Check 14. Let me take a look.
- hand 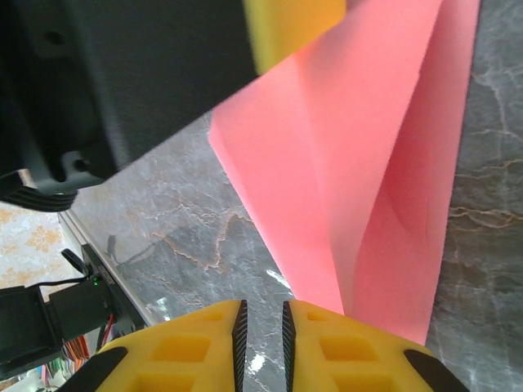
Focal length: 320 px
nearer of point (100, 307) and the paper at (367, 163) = paper at (367, 163)
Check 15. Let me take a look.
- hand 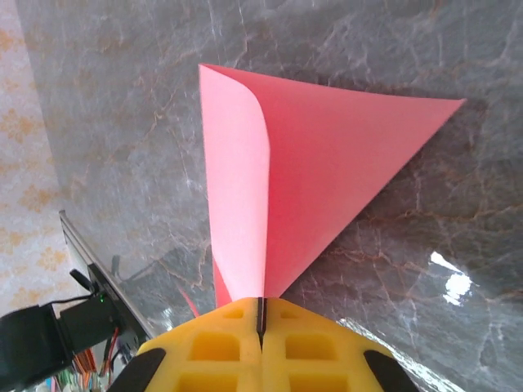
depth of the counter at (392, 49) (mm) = 93
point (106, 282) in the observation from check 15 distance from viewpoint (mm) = 469
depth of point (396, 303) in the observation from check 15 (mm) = 113
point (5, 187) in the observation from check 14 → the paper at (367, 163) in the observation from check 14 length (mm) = 95
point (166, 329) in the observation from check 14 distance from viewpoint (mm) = 71
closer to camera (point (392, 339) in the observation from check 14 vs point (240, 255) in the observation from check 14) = point (392, 339) in the observation from check 14
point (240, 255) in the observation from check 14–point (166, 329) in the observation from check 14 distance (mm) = 96
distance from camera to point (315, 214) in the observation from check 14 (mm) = 118
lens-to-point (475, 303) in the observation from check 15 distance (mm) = 93
